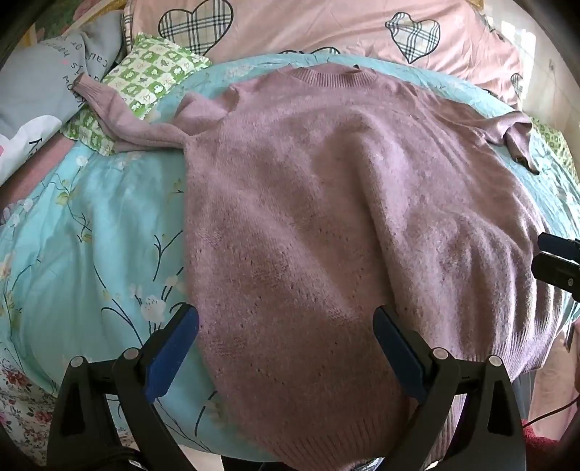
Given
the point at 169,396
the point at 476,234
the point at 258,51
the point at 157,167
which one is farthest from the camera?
the point at 258,51

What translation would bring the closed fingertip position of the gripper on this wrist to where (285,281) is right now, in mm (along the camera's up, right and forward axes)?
(10, -1, 9)

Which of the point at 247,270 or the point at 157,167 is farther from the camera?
the point at 157,167

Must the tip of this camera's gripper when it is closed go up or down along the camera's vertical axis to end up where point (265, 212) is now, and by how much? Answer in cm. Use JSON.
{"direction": "up", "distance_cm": 5.9}

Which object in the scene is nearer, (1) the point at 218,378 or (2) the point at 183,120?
(1) the point at 218,378

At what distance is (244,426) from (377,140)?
0.909ft

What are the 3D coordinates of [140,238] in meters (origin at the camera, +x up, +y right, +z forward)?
(0.004, -0.141, 0.182)

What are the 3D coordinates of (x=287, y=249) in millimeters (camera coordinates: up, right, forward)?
(-4, 0, 154)

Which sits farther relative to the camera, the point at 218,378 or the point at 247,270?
the point at 247,270

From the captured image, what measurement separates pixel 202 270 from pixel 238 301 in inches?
1.41

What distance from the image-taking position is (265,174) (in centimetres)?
20.5

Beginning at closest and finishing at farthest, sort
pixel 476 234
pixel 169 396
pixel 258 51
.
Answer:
pixel 169 396 → pixel 476 234 → pixel 258 51

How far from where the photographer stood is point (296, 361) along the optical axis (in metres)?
0.113

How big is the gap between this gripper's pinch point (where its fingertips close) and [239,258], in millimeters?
45

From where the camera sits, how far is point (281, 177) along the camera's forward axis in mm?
201

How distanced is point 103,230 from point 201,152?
0.146 m

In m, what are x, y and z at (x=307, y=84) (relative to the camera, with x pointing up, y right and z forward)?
(0.289, 0.037, 0.333)

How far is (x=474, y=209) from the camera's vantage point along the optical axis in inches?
6.80

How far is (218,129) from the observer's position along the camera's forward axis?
0.256m

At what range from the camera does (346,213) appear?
0.172 m

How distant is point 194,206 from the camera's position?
184 millimetres

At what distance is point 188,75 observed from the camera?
41.5 cm

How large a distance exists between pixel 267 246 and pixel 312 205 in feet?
0.173

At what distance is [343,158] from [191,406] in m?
0.247

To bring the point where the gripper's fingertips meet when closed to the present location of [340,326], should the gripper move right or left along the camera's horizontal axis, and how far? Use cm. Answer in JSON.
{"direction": "right", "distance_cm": 3.1}

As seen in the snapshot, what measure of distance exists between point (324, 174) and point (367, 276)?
106 mm

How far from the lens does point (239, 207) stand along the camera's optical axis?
0.180m
